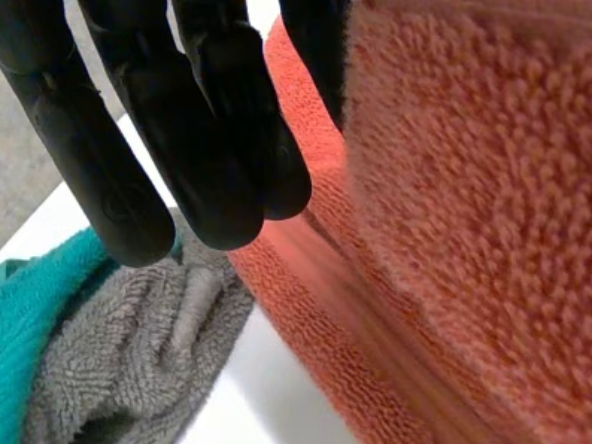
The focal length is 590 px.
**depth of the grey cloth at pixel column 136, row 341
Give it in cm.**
21.8 centimetres

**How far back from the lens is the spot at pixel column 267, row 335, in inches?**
9.4 inches

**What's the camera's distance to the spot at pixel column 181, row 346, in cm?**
22.7 centimetres

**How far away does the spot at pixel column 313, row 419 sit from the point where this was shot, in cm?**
19.7 centimetres

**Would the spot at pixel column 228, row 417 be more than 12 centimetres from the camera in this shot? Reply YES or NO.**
YES

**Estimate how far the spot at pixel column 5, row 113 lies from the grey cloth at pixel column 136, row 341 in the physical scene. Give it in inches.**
17.5 inches

